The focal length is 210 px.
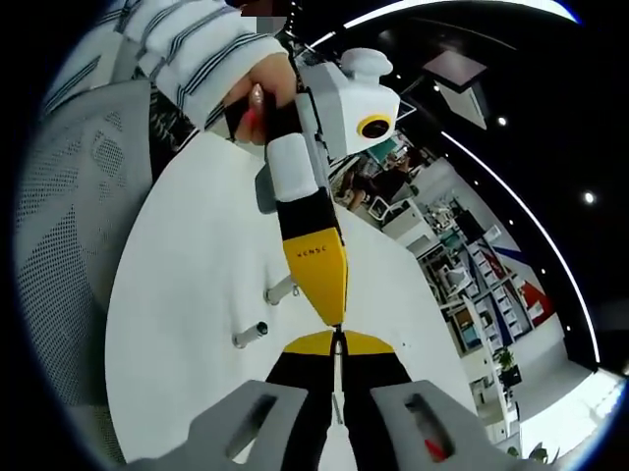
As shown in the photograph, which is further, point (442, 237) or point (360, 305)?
point (442, 237)

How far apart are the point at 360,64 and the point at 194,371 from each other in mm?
308

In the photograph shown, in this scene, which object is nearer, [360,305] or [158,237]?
[158,237]

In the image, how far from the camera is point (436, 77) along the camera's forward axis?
0.416 meters

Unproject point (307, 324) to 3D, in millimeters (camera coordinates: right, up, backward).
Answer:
(-32, -132, -305)

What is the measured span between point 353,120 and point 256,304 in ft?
0.810

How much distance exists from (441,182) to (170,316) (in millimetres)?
6534

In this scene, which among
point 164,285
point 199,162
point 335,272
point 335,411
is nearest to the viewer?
point 335,272

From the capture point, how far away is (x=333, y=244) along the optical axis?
10.3 cm

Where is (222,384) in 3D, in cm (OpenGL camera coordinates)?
(-11.2, -15.4, -16.0)

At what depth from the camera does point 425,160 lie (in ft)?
18.187

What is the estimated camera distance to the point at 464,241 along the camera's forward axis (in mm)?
4762

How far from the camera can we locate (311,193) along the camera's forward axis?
100 mm

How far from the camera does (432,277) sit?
4.477 m

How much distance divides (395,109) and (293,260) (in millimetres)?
129

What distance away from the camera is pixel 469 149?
12.727ft

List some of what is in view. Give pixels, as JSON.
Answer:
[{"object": "thin cotter pin", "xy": [337, 388]}]

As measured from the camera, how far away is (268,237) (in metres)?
0.363
